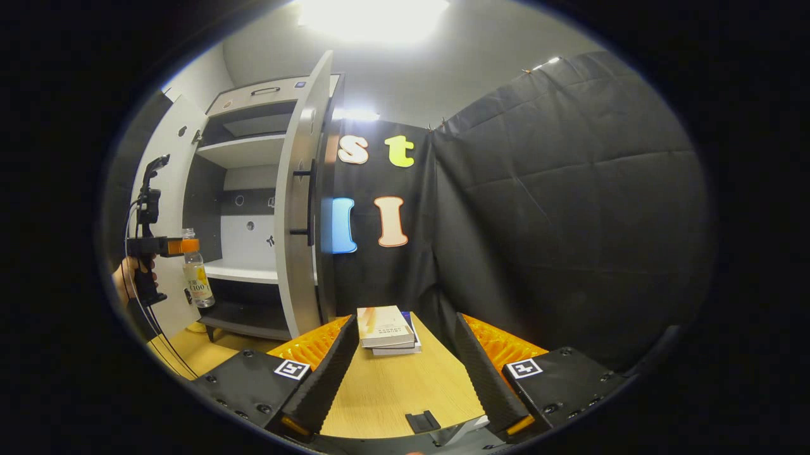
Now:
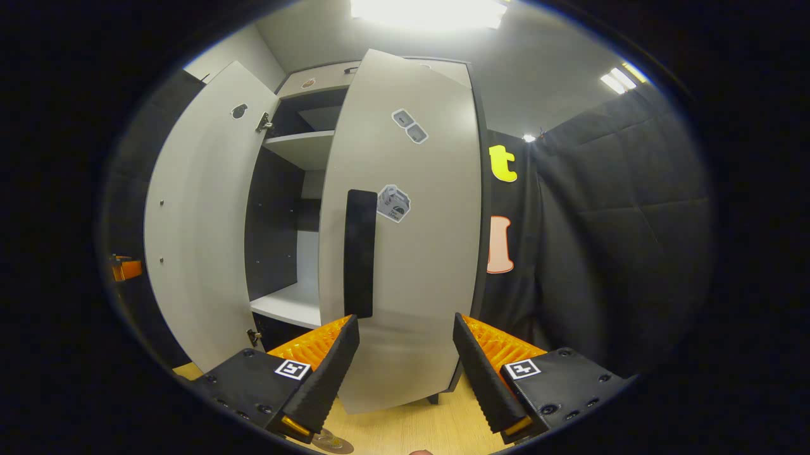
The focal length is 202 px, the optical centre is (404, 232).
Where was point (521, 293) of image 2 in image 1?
[422, 266]
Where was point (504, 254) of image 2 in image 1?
[397, 229]
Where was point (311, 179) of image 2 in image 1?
[231, 175]
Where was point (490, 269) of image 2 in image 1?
[383, 243]
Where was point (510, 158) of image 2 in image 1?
[409, 146]
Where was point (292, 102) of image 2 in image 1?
[218, 118]
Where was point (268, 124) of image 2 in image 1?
[199, 137]
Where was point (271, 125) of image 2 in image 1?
[201, 138]
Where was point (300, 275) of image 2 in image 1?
[225, 251]
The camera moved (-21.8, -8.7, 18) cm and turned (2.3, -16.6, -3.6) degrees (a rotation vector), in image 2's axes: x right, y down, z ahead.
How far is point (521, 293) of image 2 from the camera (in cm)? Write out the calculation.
Same point in image 1: (422, 266)
Lens distortion: too large to triangulate
Depth: about 94.0 cm
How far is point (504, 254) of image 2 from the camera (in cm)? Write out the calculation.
Same point in image 1: (397, 229)
Lens distortion: too large to triangulate
Depth: about 94.1 cm
